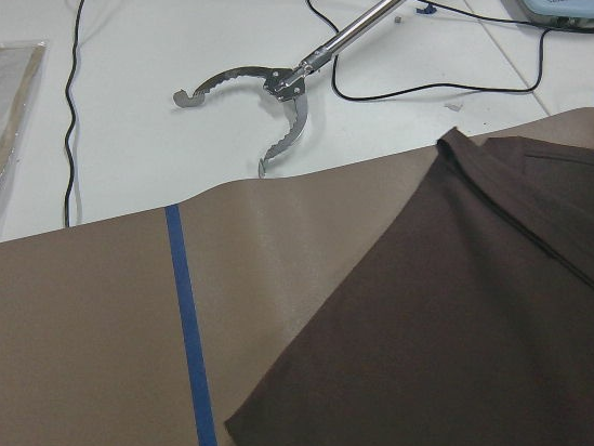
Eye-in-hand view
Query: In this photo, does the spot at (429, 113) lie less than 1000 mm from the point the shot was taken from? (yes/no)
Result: Yes
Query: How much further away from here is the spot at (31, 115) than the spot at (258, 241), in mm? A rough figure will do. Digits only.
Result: 221
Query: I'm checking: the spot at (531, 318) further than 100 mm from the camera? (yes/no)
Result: Yes
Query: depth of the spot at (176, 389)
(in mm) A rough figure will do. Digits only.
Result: 306
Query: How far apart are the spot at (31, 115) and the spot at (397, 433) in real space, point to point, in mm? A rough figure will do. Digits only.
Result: 522
